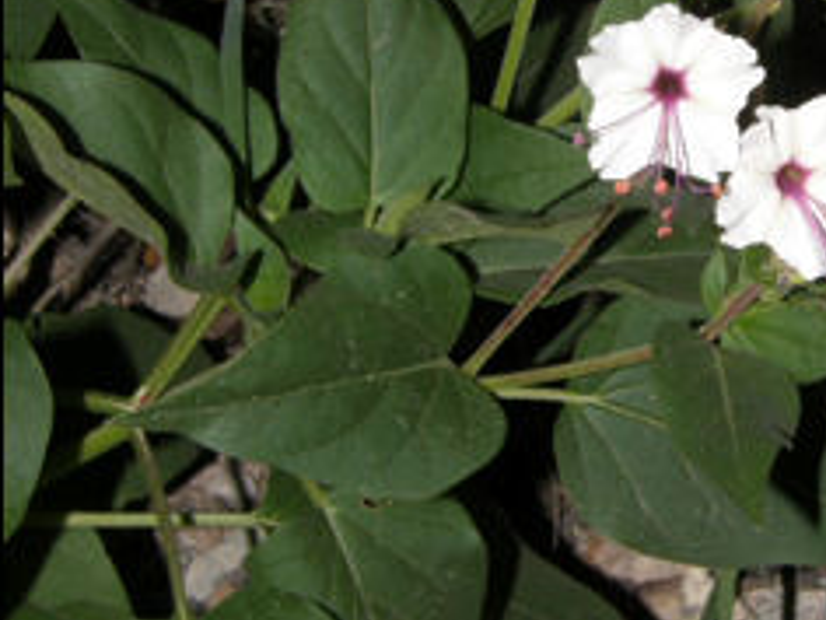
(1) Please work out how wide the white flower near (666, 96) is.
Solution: The white flower near (666, 96): about 1.1in.
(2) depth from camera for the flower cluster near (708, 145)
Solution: It's roughly 18.5in from the lens.
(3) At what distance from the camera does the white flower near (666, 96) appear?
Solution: Roughly 18.9in from the viewpoint.
